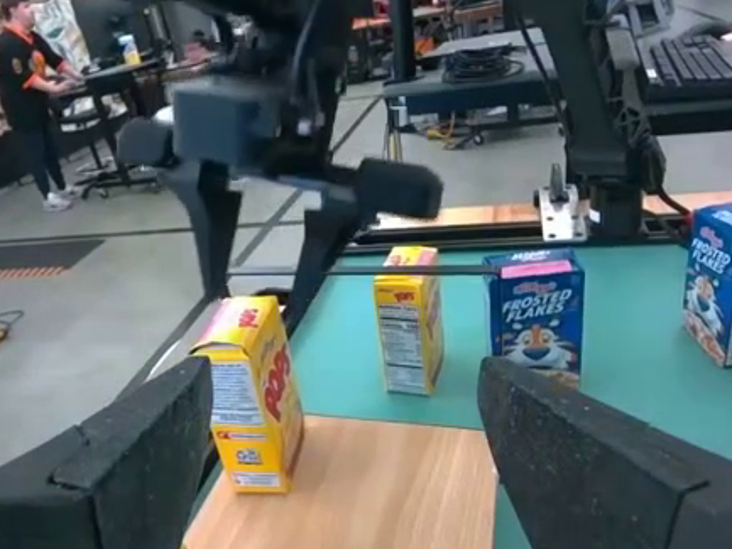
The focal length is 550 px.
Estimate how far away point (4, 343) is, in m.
2.682
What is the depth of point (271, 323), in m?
0.367
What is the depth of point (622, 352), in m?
0.503
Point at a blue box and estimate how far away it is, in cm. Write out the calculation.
Position in the image: (538, 286)
Edges: (490, 323), (583, 317)
Apparent size = √((583 − 490)² + (323 − 317)²) = 93 px
True size ≈ 7.2 cm
Depth = focal length × true size / apparent size = 550 × 7.2 / 93 = 42.6 cm
